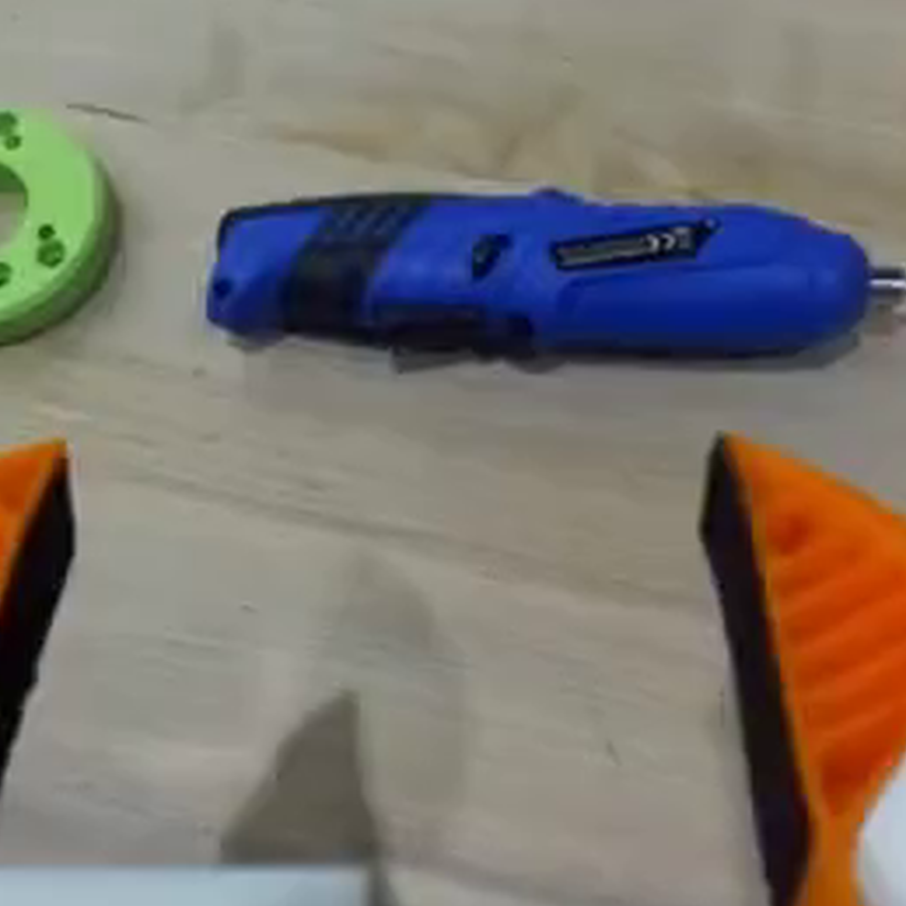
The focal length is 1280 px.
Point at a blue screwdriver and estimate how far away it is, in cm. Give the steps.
Position in the image: (508, 274)
Edge pixels: (574, 349), (577, 196)
Apparent size = √((577 − 574)² + (349 − 196)²) = 153 px
Physical size ≈ 4.8 cm
Distance from the camera = focal length × physical size / apparent size = 1280 × 4.8 / 153 = 40.2 cm
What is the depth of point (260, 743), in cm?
38.0
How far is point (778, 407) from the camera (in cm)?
40.9
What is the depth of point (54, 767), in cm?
38.2
